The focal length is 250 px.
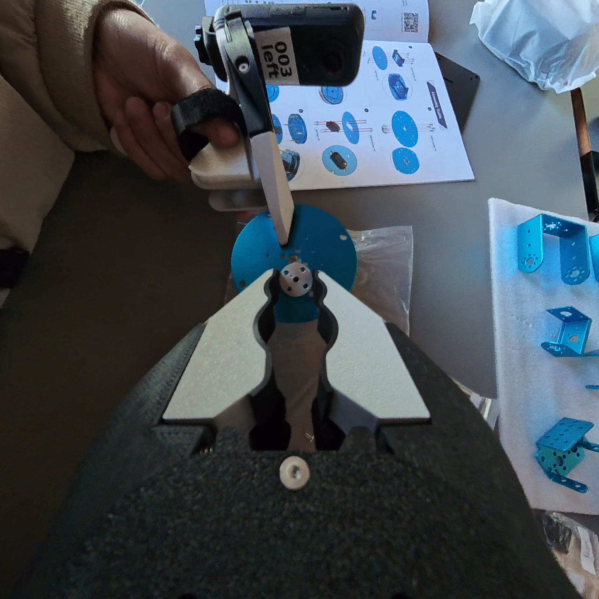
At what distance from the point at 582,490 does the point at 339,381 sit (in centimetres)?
29.0

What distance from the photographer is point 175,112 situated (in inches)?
5.81

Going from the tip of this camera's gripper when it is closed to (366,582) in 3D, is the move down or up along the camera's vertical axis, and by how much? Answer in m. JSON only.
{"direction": "down", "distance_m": 0.057}

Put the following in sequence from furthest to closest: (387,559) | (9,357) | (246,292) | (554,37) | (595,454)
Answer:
(554,37) → (595,454) → (9,357) → (246,292) → (387,559)

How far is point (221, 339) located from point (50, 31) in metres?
0.245

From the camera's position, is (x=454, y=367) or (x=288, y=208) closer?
(x=288, y=208)

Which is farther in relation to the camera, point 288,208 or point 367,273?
point 367,273

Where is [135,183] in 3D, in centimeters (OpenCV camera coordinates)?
(-15.5, -10.9, 23.7)

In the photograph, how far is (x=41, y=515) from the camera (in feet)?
0.565

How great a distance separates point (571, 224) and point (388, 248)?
0.209 meters

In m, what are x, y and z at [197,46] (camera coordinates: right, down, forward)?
(-0.082, -0.203, 0.201)

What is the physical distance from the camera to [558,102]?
360 mm

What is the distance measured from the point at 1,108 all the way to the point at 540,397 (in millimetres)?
487

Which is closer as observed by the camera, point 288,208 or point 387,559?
point 387,559

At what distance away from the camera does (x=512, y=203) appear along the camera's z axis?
0.977ft

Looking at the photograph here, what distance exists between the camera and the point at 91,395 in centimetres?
19.3

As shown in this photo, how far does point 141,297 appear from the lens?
0.215m

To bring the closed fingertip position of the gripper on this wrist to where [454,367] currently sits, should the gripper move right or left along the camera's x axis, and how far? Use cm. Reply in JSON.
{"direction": "right", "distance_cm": 15.1}

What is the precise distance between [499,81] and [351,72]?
307 millimetres

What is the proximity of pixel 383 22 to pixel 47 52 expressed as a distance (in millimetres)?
371

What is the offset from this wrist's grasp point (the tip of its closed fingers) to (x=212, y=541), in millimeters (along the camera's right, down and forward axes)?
(-13, 55, -111)

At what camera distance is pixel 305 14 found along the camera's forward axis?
0.177 meters

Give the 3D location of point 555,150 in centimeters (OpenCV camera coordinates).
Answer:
(34.3, -20.0, 33.6)

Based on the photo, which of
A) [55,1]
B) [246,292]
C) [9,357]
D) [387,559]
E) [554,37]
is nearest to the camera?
[387,559]

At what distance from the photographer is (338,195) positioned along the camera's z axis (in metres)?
0.270

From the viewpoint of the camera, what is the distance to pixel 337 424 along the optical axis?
74mm

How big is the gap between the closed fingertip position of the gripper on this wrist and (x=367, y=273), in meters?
0.121
